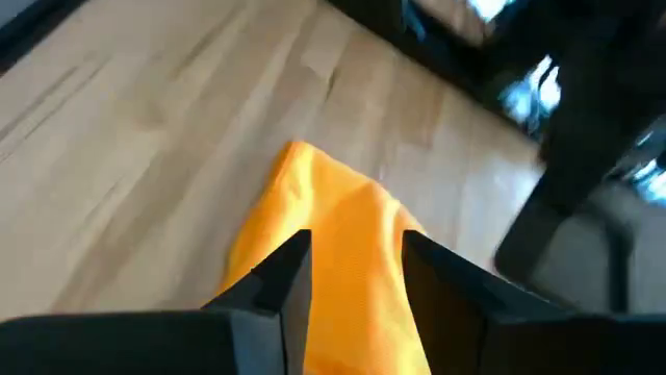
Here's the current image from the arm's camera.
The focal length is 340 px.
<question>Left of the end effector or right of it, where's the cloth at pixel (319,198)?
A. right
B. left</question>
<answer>B</answer>
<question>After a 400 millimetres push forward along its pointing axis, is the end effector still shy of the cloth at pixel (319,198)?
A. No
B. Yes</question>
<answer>A</answer>
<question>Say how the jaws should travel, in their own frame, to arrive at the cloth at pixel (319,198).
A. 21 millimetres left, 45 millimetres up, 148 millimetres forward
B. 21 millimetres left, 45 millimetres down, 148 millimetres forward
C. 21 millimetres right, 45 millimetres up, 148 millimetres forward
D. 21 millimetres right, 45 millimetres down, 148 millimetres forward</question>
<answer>B</answer>
